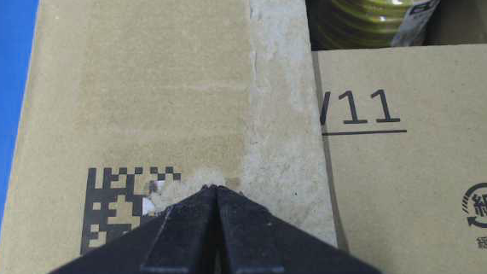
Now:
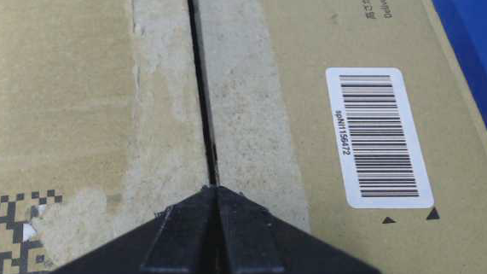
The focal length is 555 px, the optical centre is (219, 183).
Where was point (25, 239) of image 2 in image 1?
[144, 213]
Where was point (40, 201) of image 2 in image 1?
[159, 177]
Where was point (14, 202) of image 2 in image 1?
[132, 175]
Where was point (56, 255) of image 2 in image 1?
hidden
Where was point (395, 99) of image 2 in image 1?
out of view
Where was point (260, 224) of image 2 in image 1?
on the gripper
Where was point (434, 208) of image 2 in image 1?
out of view
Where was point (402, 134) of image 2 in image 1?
out of view
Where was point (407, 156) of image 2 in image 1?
out of view
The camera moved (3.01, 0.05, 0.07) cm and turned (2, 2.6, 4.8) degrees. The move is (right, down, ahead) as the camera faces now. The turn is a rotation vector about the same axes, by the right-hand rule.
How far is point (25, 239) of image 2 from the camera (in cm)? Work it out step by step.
Match in image 1: (144, 213)
Lens distortion: small
Corrected for the turn = (144, 213) rotated by (-2, -2.6, -4.8) degrees = (122, 240)
Parallax in x = 122 - 25 = 97 px
Pixels from centre = 122 - 219 = -97 px
Depth = (focal length * move right - pixels from centre * move ahead) / parallax = (555 * 3.01 - (-97) * 0.07) / 97 = (1670.55 - (-6.79)) / 97 = 1677.34 / 97 = 17.3 cm
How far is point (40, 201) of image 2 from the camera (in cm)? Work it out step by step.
Match in image 1: (159, 177)
Lens distortion: small
Corrected for the turn = (159, 177) rotated by (-2, -2.6, -4.8) degrees = (134, 203)
Parallax in x = 134 - 40 = 94 px
Pixels from centre = 134 - 219 = -85 px
Depth = (focal length * move right - pixels from centre * move ahead) / parallax = (555 * 3.01 - (-85) * 0.07) / 94 = (1670.55 - (-5.95)) / 94 = 1676.5 / 94 = 17.8 cm
